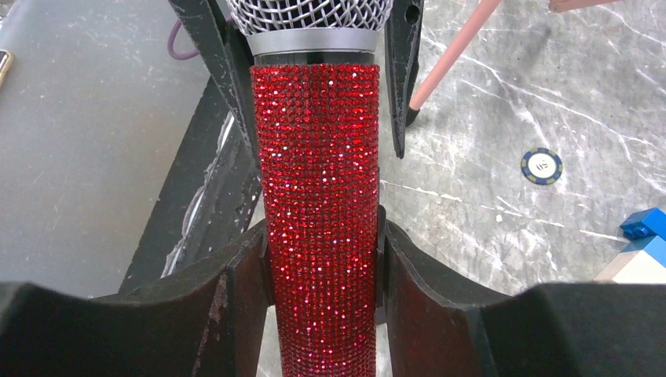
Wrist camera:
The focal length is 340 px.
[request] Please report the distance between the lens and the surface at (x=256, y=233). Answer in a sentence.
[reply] I'd estimate 125mm.
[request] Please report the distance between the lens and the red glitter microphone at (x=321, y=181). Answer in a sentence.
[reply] I'd estimate 100mm.
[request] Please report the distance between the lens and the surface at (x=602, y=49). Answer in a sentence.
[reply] I'd estimate 382mm.
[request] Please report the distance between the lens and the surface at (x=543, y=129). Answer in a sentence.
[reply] I'd estimate 366mm.
